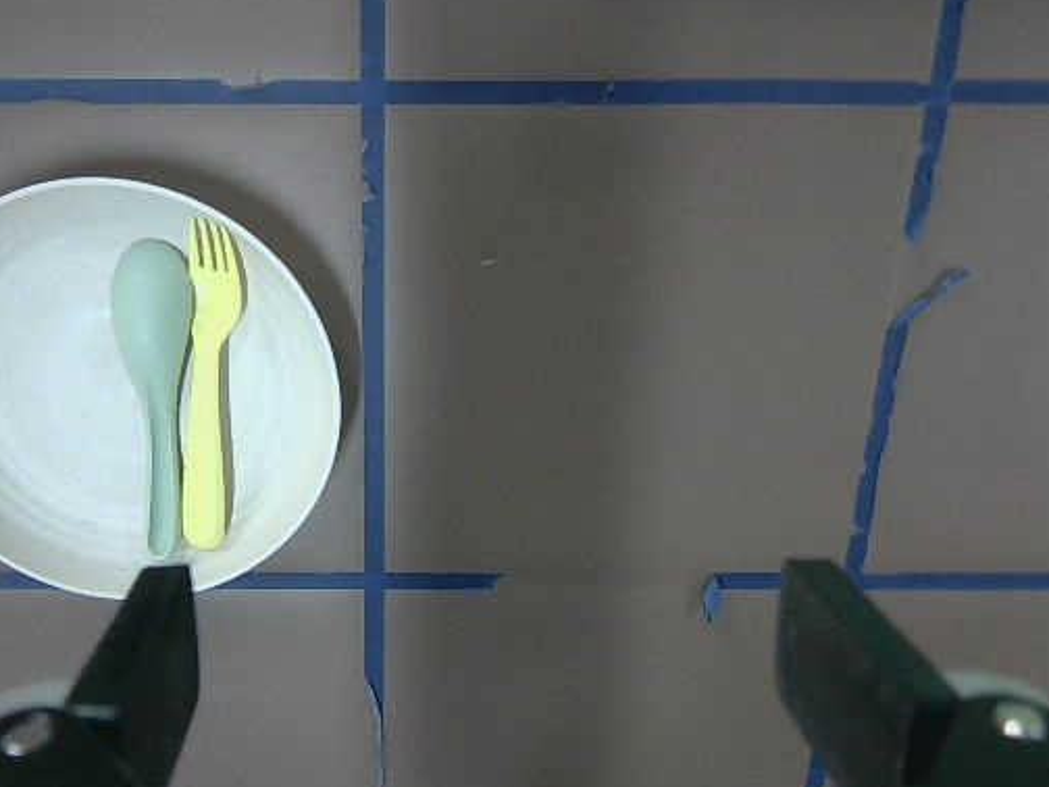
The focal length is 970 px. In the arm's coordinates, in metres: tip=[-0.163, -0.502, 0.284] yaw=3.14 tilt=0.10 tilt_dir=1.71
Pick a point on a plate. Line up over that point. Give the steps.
Plate: pixel (15, 404)
Spot straight below the gripper: (444, 241)
Error right in the image ≈ -0.201 m
Error up in the image ≈ -0.071 m
Image right, in the arm's axes = (cos(yaw), sin(yaw)) = (cos(3.14), sin(3.14)) = (-1.000, 0.002)
Image up, in the arm's axes = (-sin(yaw), cos(yaw)) = (-0.002, -1.000)
Move = error right × image right + error up × image up = -0.201 × (-1.000, 0.002) + (-0.071) × (-0.002, -1.000) = (0.201, 0.071) m
Goal = tip + move = (-0.163, -0.502) + (0.201, 0.071) = (0.038, -0.431) m
Length of the move = √(0.201² + 0.071²) = 0.213 m
Lined up already (within 0.02 m)? 0.213 ≥ 0.02, so no
